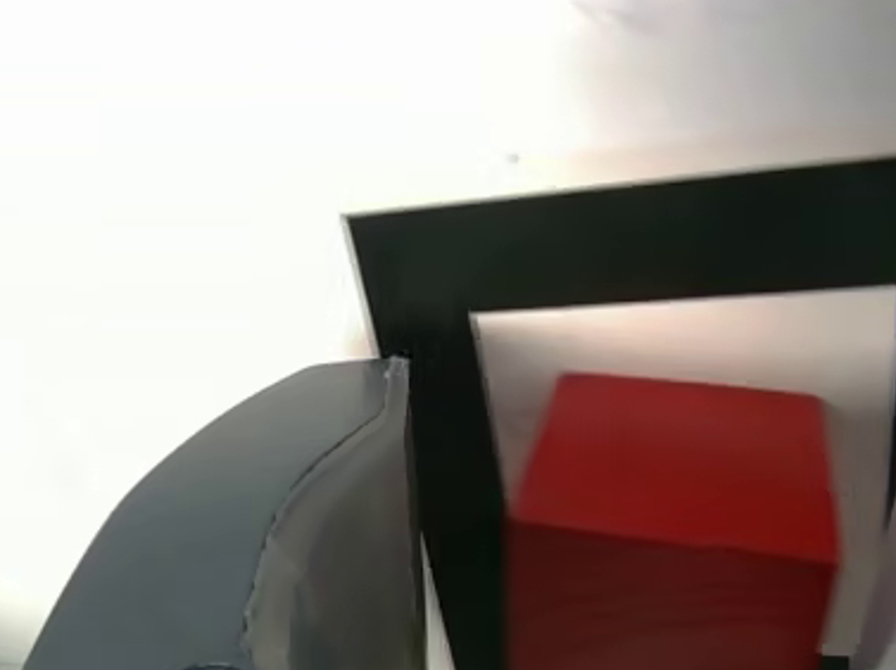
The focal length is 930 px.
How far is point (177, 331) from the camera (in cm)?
16.9
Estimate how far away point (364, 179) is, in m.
0.142
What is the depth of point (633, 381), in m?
0.145
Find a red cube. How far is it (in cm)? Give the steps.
Pixel: (671, 542)
Opposite edges: (508, 550), (835, 576)
Size in pixels = √((835 − 508)² + (576 − 550)²) = 328 px
Physical size ≈ 4.0 cm
Distance = focal length × physical size / size in pixels = 930 × 4.0 / 328 = 11.3 cm
